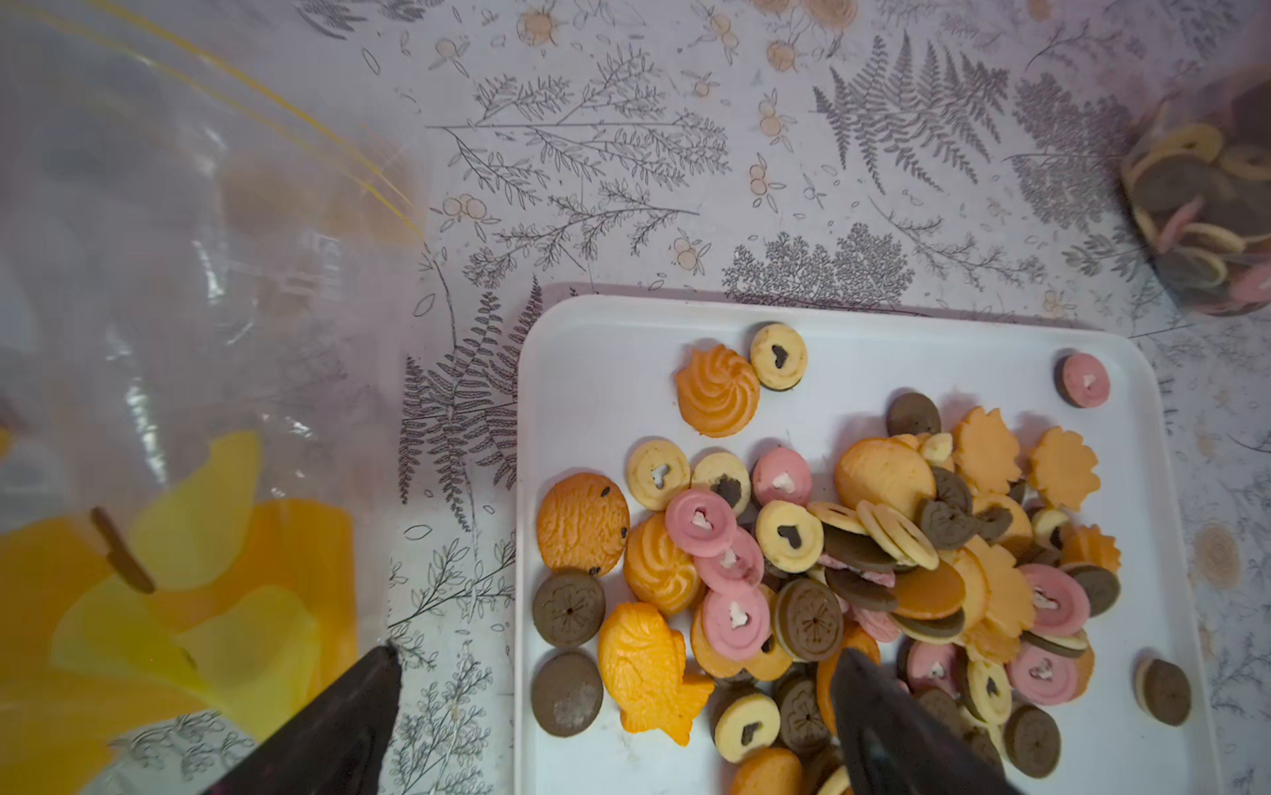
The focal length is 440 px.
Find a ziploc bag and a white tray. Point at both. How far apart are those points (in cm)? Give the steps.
Ziploc bag: pixel (209, 238), depth ≈ 18.0 cm
White tray: pixel (606, 349), depth ≈ 20.5 cm
Offset across the image ≈ 16.5 cm
Depth offset = 20.5 − 18.0 = 2.5 cm
Straight-line distance = √(offset across the image² + depth offset²) = √(16.5² + 2.5²) = 16.7 cm
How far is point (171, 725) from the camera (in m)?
0.158
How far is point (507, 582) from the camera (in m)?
0.187
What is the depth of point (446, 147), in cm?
20.6
